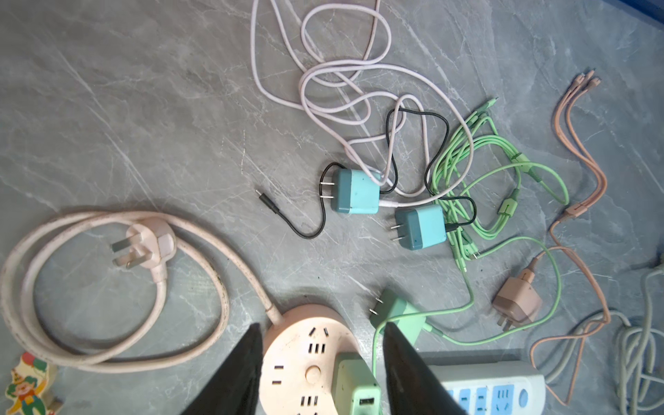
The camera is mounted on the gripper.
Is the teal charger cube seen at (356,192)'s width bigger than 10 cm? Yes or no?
no
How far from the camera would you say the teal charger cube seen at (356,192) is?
23 cm
